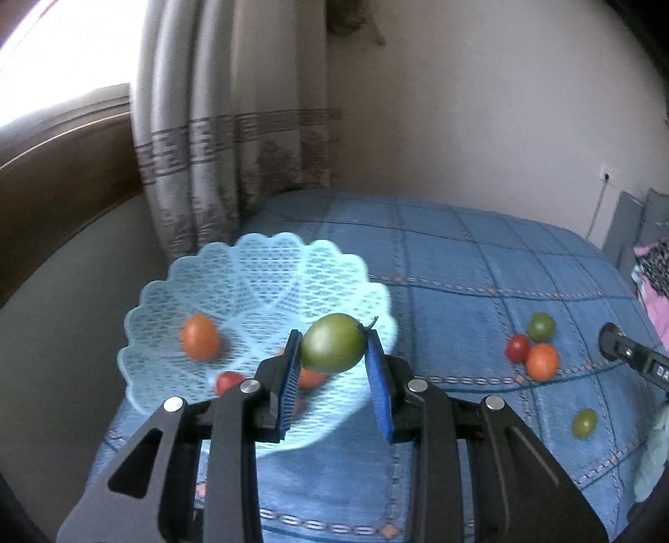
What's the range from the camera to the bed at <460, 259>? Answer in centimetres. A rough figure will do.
Estimated at 33 cm.

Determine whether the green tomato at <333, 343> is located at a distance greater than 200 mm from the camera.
no

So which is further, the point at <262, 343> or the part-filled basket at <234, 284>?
The part-filled basket at <234, 284> is more distant.

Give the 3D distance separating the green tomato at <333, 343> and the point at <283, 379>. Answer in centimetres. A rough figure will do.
I get 3 cm.

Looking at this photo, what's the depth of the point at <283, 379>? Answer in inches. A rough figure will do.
It's about 3 in away.

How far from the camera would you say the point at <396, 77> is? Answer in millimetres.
812 mm.

